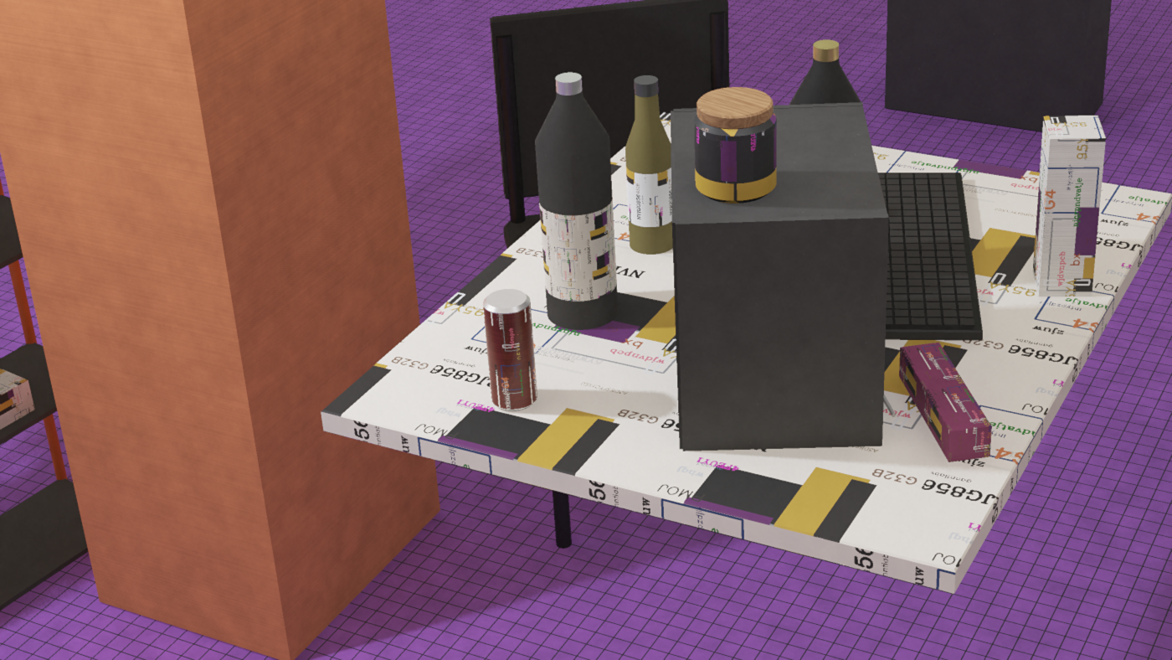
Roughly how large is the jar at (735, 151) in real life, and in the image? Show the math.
Real size ≈ 12.0 cm
Edge pixels: (734, 87), (736, 202)
Apparent size = √((736 − 734)² + (202 − 87)²) = 115 px
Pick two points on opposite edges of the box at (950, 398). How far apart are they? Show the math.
Real size ≈ 5.7 cm
Edge pixels: (922, 415), (968, 388)
Apparent size = √((968 − 922)² + (415 − 388)²) = 53 px
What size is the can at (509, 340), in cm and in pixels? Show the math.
Real size ≈ 14.1 cm
Edge pixels: (505, 289), (515, 411)
Apparent size = √((515 − 505)² + (411 − 289)²) = 122 px
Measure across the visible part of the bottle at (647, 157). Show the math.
Real size ≈ 23.8 cm
Edge pixels: (646, 75), (650, 254)
Apparent size = √((650 − 646)² + (254 − 75)²) = 179 px
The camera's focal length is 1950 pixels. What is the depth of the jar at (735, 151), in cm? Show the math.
Depth = focal length × real size / apparent size = 1950 × 12.0 / 115 = 203.5 cm
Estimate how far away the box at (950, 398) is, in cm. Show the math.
Depth = focal length × real size / apparent size = 1950 × 5.7 / 53 = 209.7 cm
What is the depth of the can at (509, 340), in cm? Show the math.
Depth = focal length × real size / apparent size = 1950 × 14.1 / 122 = 225.4 cm
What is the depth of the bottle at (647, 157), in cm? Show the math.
Depth = focal length × real size / apparent size = 1950 × 23.8 / 179 = 259.3 cm
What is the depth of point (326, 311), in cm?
310.8
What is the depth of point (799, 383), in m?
2.076
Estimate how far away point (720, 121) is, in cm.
197.7
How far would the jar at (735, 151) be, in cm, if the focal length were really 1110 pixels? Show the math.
Depth = focal length × real size / apparent size = 1110 × 12.0 / 115 = 115.8 cm
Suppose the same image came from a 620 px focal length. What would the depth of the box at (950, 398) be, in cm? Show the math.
Depth = focal length × real size / apparent size = 620 × 5.7 / 53 = 66.7 cm
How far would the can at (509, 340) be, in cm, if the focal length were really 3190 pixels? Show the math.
Depth = focal length × real size / apparent size = 3190 × 14.1 / 122 = 368.7 cm
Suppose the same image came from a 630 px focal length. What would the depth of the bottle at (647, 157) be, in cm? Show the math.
Depth = focal length × real size / apparent size = 630 × 23.8 / 179 = 83.8 cm
